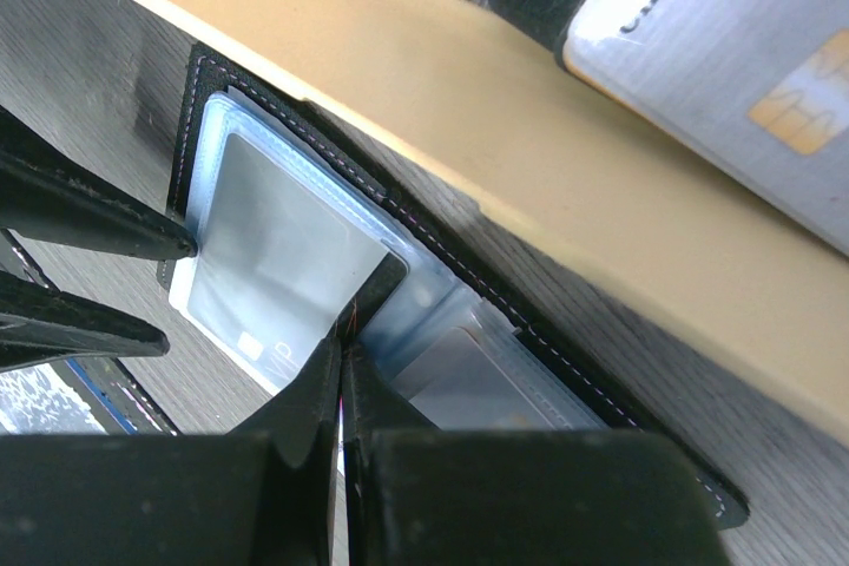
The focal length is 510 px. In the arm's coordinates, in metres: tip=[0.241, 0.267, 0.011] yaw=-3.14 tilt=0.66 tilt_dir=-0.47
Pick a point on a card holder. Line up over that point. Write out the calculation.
Card holder: pixel (504, 330)
Going straight down, the gripper lands at: (349, 341)
Error right in the image: about 0.045 m
Error up in the image: about 0.029 m
Image right, in the arm's axes = (cos(yaw), sin(yaw)) = (cos(-3.14), sin(-3.14)) = (-1.000, -0.002)
Image up, in the arm's axes = (-sin(yaw), cos(yaw)) = (0.002, -1.000)
Move = error right * image right + error up * image up = 0.045 * (-1.000, -0.002) + 0.029 * (0.002, -1.000) = (-0.045, -0.029) m
Target = tip + move = (0.241, 0.267) + (-0.045, -0.029) = (0.196, 0.238) m
Distance to move = sqrt((-0.045)^2 + (-0.029)^2) = 0.054 m
Lined up already (within 0.02 m)? 0.054 >= 0.02, so no
